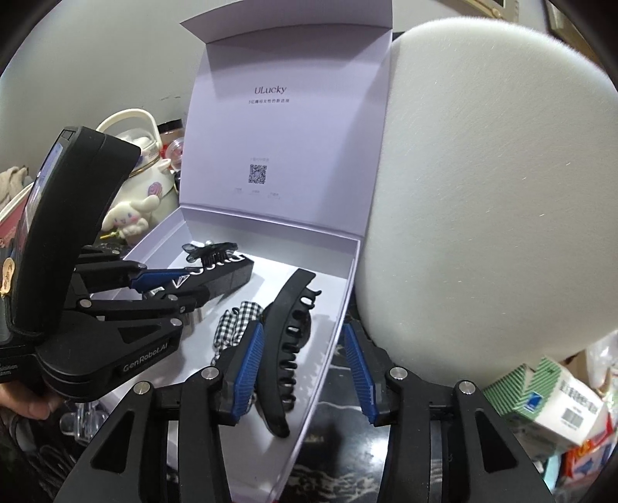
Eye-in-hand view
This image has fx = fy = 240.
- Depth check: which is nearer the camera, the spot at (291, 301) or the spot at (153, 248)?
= spot at (291, 301)
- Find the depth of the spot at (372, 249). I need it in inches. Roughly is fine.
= 8
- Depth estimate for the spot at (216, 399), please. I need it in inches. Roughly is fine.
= 3
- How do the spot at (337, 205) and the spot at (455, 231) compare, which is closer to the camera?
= spot at (455, 231)
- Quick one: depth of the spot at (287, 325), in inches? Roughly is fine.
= 6
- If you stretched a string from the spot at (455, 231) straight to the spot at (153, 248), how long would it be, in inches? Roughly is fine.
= 11
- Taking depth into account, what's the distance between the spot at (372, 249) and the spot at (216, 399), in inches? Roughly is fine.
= 7
